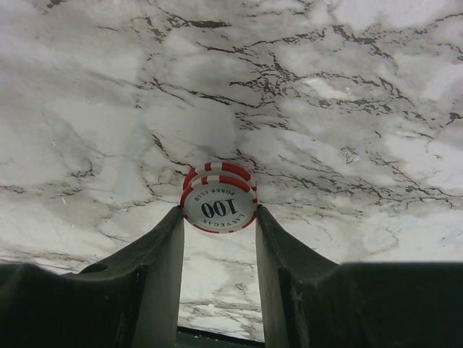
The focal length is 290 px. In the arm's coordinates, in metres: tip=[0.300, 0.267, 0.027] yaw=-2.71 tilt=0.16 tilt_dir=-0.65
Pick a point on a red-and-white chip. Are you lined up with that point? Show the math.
Red-and-white chip: pixel (219, 203)
Spot straight below the gripper: (221, 213)
Gap right in the image ≈ -0.001 m
Gap up in the image ≈ 0.013 m
Image right, in the arm's axes = (cos(yaw), sin(yaw)) = (cos(-2.71), sin(-2.71)) = (-0.908, -0.418)
Image up, in the arm's axes = (-sin(yaw), cos(yaw)) = (0.418, -0.908)
Move = gap right · image right + gap up · image up = -0.001 · (-0.908, -0.418) + 0.013 · (0.418, -0.908) = (0.006, -0.011) m
New position = tip + move = (0.300, 0.267) + (0.006, -0.011) = (0.306, 0.256) m
Distance to move = √(0.006² + (-0.011)²) = 0.013 m
Lined up (within 0.02 m)? 0.013 < 0.02, so yes
